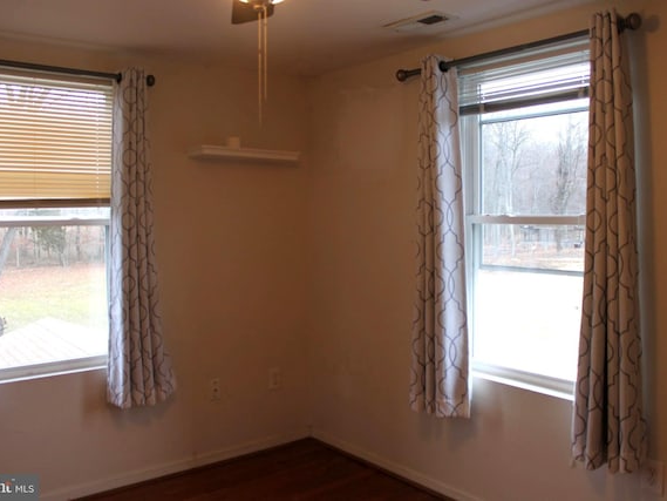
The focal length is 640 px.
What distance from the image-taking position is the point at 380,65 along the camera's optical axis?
11.6 ft

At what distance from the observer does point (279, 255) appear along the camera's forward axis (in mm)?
3990

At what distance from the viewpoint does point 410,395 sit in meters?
3.18

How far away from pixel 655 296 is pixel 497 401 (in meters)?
0.90

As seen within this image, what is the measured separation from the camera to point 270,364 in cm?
398

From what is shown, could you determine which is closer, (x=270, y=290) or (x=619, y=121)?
(x=619, y=121)

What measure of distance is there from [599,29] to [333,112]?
175 centimetres

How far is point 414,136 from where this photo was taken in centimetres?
336

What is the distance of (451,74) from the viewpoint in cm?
302

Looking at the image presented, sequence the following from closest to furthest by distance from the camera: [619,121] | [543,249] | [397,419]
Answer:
1. [619,121]
2. [543,249]
3. [397,419]

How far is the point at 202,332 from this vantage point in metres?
3.69

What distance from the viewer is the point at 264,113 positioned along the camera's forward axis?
390cm

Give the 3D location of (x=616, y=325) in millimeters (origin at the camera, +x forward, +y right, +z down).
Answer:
(2392, 1052, 279)

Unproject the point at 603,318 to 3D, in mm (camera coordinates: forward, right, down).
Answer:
(2427, 1019, 257)

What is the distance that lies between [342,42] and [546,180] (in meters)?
1.23

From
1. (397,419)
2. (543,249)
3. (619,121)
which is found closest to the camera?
(619,121)

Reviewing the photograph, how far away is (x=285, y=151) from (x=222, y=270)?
2.59 feet

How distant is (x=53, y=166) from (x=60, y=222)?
0.93 feet

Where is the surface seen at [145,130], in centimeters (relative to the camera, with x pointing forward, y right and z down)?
(326, -95, -61)

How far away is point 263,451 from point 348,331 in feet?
2.96

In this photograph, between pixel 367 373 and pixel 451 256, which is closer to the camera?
pixel 451 256

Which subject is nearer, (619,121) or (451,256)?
(619,121)

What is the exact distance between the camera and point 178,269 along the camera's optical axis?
358 cm
